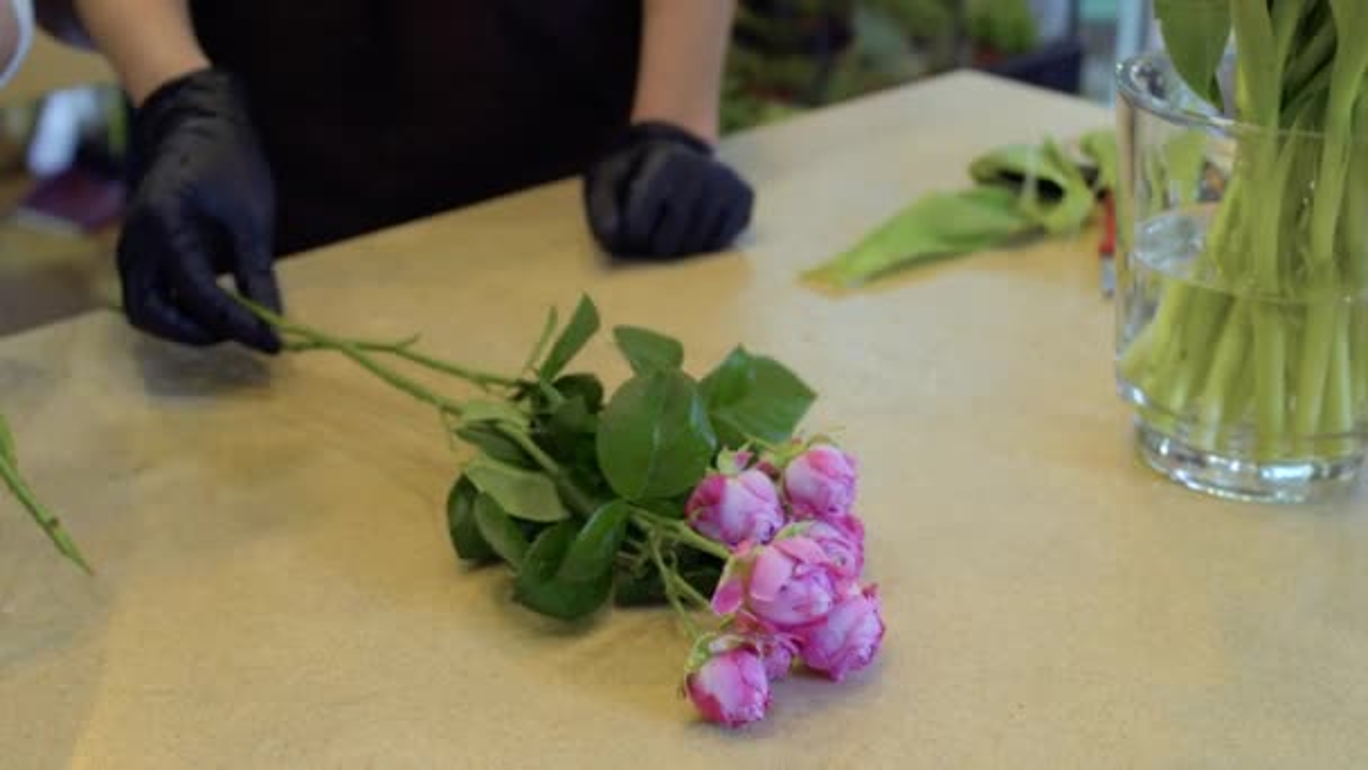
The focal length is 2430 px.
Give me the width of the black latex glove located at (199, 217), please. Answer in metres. 0.10
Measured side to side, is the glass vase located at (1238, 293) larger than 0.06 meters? yes
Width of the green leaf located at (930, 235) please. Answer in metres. 0.04
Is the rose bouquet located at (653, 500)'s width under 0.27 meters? yes
